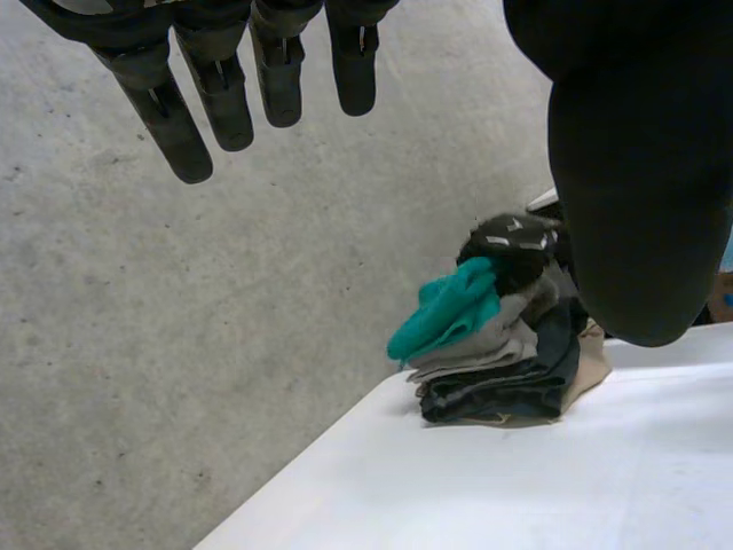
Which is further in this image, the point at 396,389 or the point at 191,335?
the point at 396,389

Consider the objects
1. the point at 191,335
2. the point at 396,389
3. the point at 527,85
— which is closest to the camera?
the point at 191,335

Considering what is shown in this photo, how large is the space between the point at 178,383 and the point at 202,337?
0.260 ft

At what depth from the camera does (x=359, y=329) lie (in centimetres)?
95.1

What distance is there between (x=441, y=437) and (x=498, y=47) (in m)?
1.779

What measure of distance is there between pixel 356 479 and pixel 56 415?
39.2cm

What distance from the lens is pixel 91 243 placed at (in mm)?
638

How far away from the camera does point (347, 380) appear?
2.940 ft

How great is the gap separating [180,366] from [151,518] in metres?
0.208

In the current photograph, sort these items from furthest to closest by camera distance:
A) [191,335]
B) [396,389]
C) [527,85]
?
[527,85], [396,389], [191,335]

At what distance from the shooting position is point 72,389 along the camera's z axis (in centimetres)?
58.2

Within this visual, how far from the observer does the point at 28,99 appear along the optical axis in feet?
2.059

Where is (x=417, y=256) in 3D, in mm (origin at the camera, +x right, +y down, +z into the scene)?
(127, -58, 1148)

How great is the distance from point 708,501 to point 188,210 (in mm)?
753

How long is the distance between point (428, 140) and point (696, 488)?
3.684ft

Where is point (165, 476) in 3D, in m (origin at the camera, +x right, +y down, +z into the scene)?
(-0.286, 0.279, 0.631)

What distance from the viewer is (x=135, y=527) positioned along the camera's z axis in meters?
0.591

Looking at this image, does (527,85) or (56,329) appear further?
(527,85)

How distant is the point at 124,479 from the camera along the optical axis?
0.596 meters

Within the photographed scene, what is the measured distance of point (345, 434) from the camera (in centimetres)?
76.6

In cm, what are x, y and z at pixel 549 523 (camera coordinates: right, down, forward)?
(15.6, 21.0, 38.4)

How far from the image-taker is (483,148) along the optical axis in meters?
1.539

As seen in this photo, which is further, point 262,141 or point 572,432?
point 262,141
